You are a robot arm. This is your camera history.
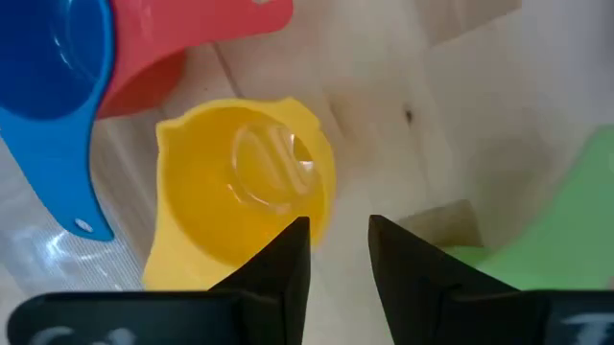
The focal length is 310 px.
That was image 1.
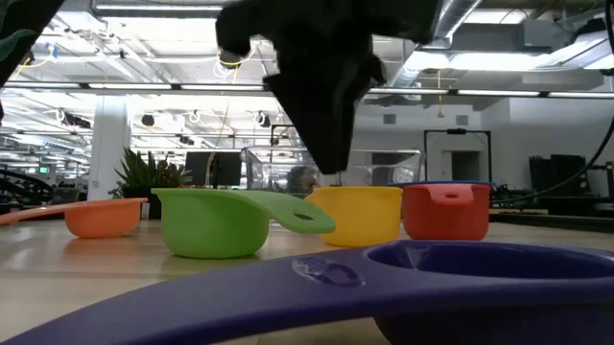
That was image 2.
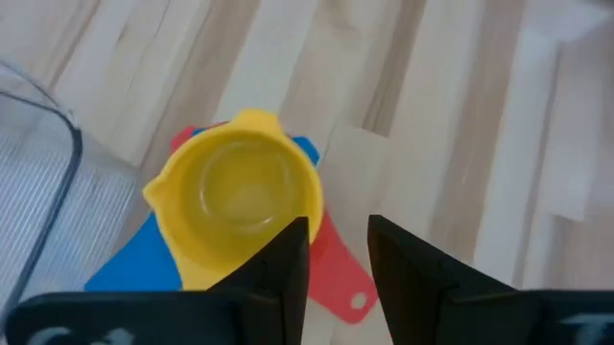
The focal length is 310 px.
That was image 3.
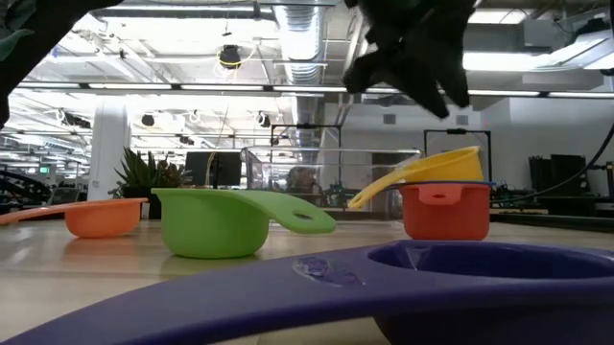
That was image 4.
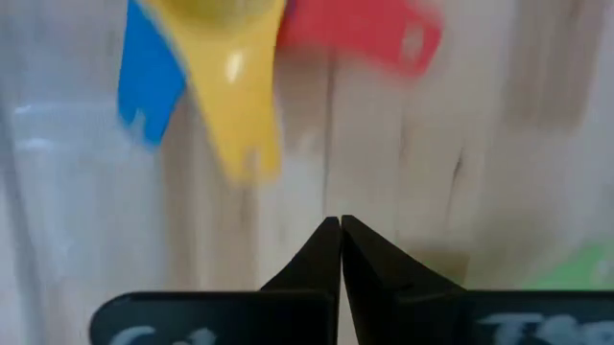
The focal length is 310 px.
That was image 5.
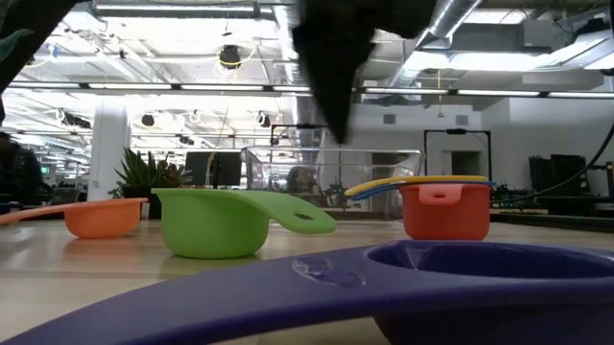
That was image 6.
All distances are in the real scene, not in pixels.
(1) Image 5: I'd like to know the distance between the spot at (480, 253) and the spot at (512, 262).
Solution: The actual distance between the spot at (480, 253) and the spot at (512, 262) is close to 1.8 centimeters.
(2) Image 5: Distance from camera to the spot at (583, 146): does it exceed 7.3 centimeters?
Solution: Yep
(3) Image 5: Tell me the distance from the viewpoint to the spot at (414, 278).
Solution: The spot at (414, 278) sits 6.2 centimeters from the camera.
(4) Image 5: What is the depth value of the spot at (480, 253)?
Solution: The spot at (480, 253) lies at roughly 18.1 centimeters from the camera.
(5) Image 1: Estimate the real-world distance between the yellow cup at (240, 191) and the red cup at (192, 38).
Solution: The red cup at (192, 38) lies at a distance from the yellow cup at (240, 191) of about 8.3 centimeters.
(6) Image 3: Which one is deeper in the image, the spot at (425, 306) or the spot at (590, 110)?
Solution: Depth comparison of the spot at (590, 110) and the spot at (425, 306): the farther is the spot at (590, 110).
